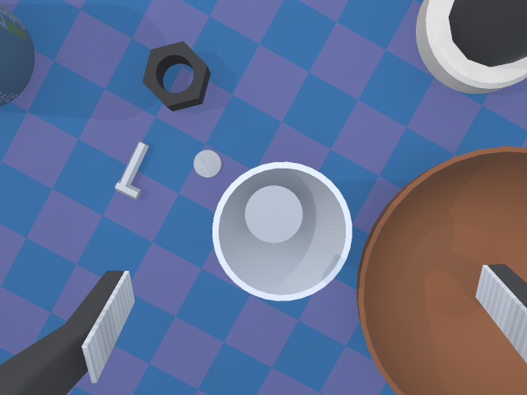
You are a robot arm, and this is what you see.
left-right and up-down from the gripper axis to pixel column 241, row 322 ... 2.9 centimeters to the left; 13.0 centimeters down
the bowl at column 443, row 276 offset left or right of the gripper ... 11.8 centimeters to the right
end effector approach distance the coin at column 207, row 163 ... 17.2 centimeters
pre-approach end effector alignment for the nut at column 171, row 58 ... 7.6 centimeters to the left; 5.0 centimeters up
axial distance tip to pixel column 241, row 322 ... 13.3 centimeters
